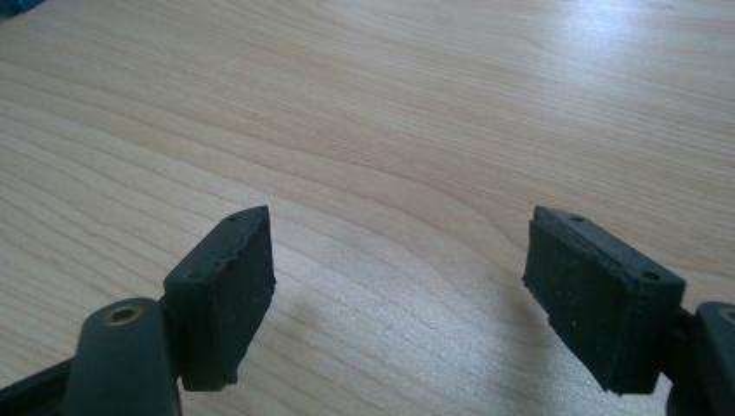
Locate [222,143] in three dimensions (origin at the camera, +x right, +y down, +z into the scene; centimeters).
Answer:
(-6.0, -2.7, 15.6)

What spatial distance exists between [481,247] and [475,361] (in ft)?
0.117

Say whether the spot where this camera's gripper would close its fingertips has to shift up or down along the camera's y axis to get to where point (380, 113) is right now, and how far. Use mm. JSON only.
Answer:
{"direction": "up", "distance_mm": 46}

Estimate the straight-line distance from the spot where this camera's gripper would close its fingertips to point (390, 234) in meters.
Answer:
0.014

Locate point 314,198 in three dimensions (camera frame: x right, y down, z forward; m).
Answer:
(-0.019, -0.003, 0.137)

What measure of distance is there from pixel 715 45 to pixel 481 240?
15.2cm

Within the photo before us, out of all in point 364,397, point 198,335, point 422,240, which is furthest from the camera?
point 422,240

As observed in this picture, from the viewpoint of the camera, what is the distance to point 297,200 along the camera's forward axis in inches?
5.39

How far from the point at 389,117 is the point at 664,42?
13.4 cm

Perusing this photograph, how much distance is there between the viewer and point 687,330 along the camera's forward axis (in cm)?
6.2

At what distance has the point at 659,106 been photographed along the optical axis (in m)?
0.150

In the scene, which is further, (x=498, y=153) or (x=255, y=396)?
(x=498, y=153)

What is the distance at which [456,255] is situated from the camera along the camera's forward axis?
12.0 cm

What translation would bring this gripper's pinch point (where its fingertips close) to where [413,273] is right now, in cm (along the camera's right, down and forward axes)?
(0.6, 1.4, 0.6)

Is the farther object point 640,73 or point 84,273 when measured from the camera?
point 640,73

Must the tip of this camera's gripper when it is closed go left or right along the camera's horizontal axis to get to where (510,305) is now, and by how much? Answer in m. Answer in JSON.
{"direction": "right", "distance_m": 0.033}

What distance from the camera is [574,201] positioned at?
0.129 metres

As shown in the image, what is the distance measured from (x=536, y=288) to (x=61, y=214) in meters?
0.166

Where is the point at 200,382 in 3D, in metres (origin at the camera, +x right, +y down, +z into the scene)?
(-0.030, 0.031, 0.067)

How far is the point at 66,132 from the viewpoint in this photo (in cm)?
16.7

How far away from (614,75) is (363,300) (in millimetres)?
146

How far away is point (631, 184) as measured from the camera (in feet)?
0.429

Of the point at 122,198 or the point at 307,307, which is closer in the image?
the point at 307,307

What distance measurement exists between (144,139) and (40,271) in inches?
2.47

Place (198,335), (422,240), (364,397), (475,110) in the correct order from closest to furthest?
(198,335), (364,397), (422,240), (475,110)

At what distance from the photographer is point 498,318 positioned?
0.108 m

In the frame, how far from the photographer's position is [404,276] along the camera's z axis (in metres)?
0.118
